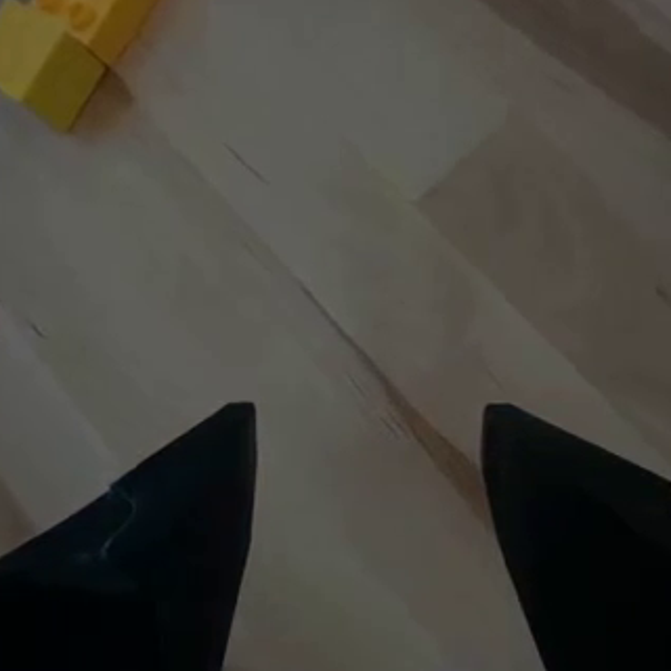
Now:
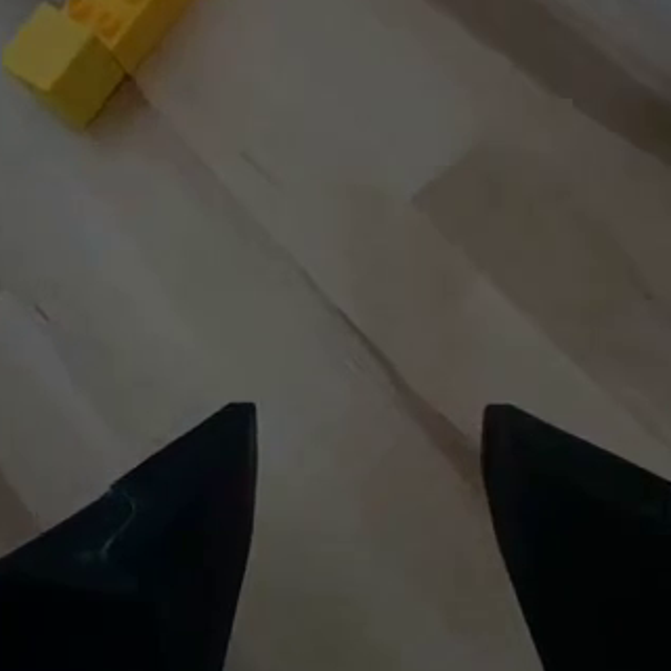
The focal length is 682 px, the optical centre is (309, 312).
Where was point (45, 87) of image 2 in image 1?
[17, 95]
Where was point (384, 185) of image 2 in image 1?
[386, 189]
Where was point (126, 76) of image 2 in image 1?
[107, 70]
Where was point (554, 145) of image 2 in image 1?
[576, 139]
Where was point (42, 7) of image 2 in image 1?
[8, 3]
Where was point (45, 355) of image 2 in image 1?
[43, 375]
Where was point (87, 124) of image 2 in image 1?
[69, 126]
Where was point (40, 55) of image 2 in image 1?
[10, 59]
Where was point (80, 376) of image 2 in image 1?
[79, 397]
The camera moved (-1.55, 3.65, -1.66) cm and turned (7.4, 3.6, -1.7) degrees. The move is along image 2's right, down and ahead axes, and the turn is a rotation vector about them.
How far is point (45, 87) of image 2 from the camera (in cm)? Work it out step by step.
Match in image 1: (17, 95)
Lens distortion: small
Without the rotation = (17, 95) rotated by (-7.4, -3.6, 1.7) degrees = (-19, 175)
Disparity in y = 175 - 87 = 88 px
Pixels from centre = 175 - 312 = -137 px
Depth = (focal length * move down - pixels from centre * move ahead) / disparity = (682 * 3.65 - (-137) * (-1.66)) / 88 = (2489.3 - 227.42) / 88 = 2261.88 / 88 = 25.7 cm
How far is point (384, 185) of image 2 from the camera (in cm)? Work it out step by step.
Match in image 1: (386, 189)
Lens distortion: small
Without the rotation = (386, 189) rotated by (-7.4, -3.6, 1.7) degrees = (344, 280)
Disparity in y = 280 - 185 = 95 px
Pixels from centre = 280 - 312 = -32 px
Depth = (focal length * move down - pixels from centre * move ahead) / disparity = (682 * 3.65 - (-32) * (-1.66)) / 95 = (2489.3 - 53.12) / 95 = 2436.18 / 95 = 25.6 cm
